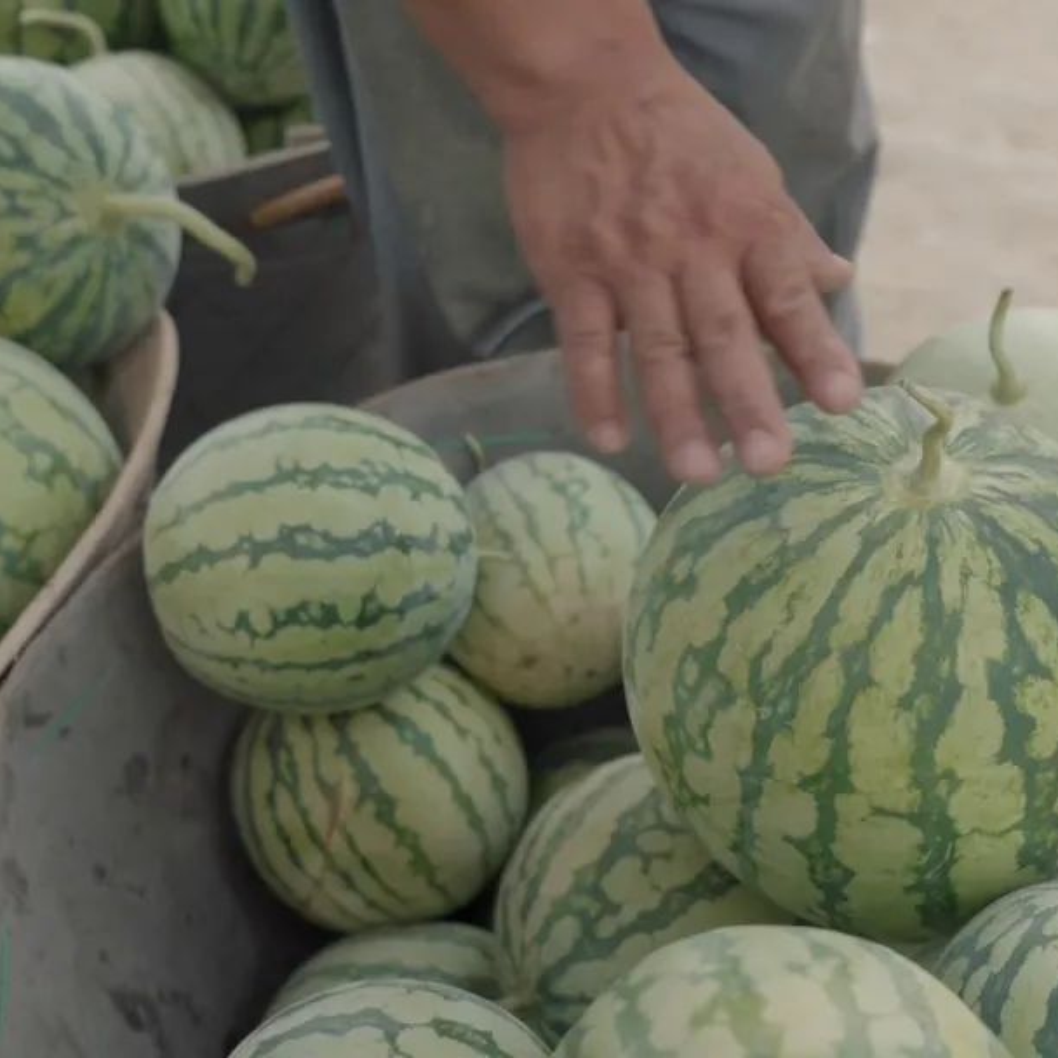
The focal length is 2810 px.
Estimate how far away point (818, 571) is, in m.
1.148
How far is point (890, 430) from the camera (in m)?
1.214
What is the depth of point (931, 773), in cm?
114.3
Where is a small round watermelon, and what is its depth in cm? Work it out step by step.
Location: (890, 662)
Edge pixels: (757, 888), (1029, 428)
Apparent span = √((1029 − 757)² + (888 − 428)²) = 534 px
Actual span ≈ 22.0 cm
Depth = focal length × actual span ÷ apparent span = 2810 × 22.0 ÷ 534 = 115.8 cm
